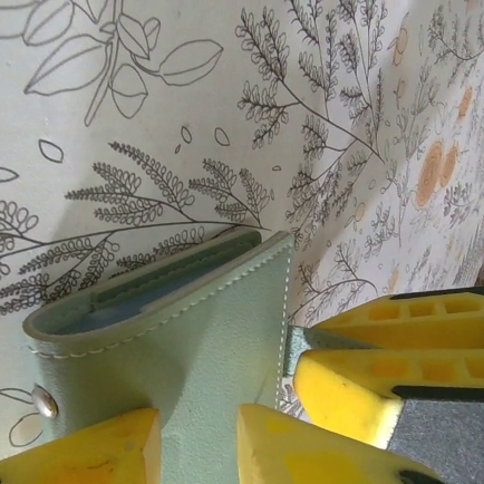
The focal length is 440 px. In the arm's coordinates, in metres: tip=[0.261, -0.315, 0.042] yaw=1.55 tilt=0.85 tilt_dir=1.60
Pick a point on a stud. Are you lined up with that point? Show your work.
Stud: pixel (45, 404)
Going straight down, the gripper lands at: (174, 411)
Offset right in the picture ≈ -0.024 m
Offset up in the picture ≈ 0.011 m
Picture right, in the arm's axes = (cos(yaw), sin(yaw)) = (cos(1.55), sin(1.55)) = (0.021, 1.000)
Picture up, in the arm's axes = (-sin(yaw), cos(yaw)) = (-1.000, 0.021)
Move = offset right * picture right + offset up * picture up = -0.024 * (0.021, 1.000) + 0.011 * (-1.000, 0.021) = (-0.012, -0.024) m
Goal = tip + move = (0.261, -0.315) + (-0.012, -0.024) = (0.249, -0.339) m
Length of the move = sqrt((-0.012)^2 + (-0.024)^2) = 0.027 m
Lined up (within 0.02 m)? 0.027 >= 0.02, so no
